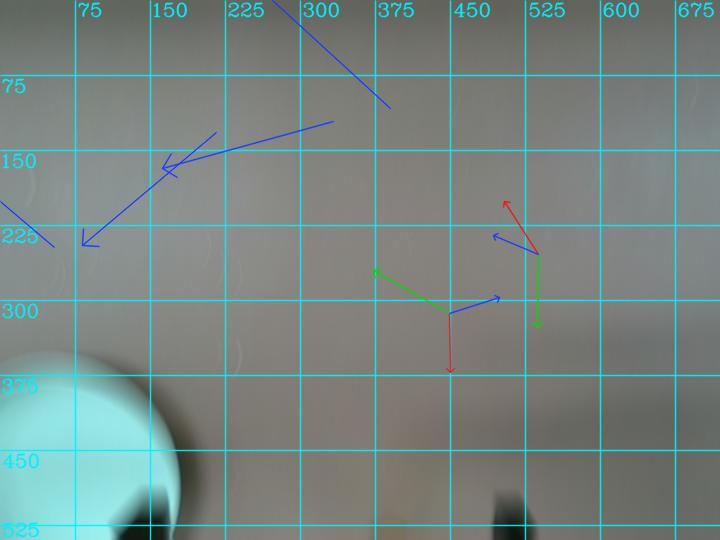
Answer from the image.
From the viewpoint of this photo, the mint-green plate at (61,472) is 18.9 in away.
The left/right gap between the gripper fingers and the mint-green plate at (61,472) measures 10.3 in to the left.
